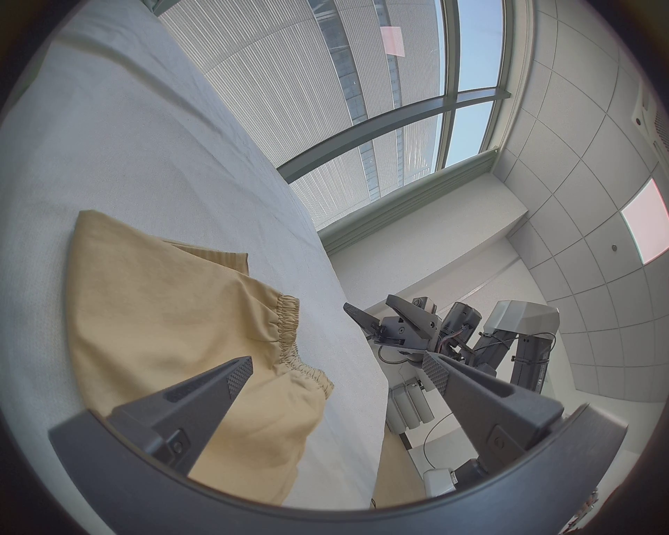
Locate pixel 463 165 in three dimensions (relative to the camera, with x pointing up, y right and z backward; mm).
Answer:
(1202, 1517, -1661)

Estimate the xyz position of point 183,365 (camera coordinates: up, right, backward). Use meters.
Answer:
(-0.069, -0.107, -0.095)

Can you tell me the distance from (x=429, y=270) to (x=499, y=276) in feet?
5.112

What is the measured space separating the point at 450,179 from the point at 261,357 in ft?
7.956

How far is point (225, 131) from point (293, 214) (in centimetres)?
47.1

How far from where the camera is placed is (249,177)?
49.0cm

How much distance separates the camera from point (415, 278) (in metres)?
1.852

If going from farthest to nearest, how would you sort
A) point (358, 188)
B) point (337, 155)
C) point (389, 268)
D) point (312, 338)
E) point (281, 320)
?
1. point (389, 268)
2. point (358, 188)
3. point (337, 155)
4. point (312, 338)
5. point (281, 320)

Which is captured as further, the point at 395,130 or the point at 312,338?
the point at 395,130

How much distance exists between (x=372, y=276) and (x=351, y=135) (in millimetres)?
1378

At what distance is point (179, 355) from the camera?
9.6 cm

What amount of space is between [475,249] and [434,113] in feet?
5.252

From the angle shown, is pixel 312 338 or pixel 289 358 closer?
pixel 289 358

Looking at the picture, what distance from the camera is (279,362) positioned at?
0.203 m

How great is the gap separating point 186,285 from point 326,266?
857mm

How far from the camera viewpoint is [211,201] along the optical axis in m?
0.258

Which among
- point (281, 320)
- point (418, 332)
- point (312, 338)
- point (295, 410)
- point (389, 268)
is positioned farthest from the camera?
point (389, 268)

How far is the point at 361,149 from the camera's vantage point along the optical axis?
4.250 feet

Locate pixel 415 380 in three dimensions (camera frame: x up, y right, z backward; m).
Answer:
(-1.464, 1.054, -1.990)

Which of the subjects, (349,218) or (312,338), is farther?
(349,218)

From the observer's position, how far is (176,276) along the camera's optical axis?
0.406ft

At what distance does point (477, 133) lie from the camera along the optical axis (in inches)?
59.55

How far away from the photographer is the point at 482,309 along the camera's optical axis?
84.07 inches
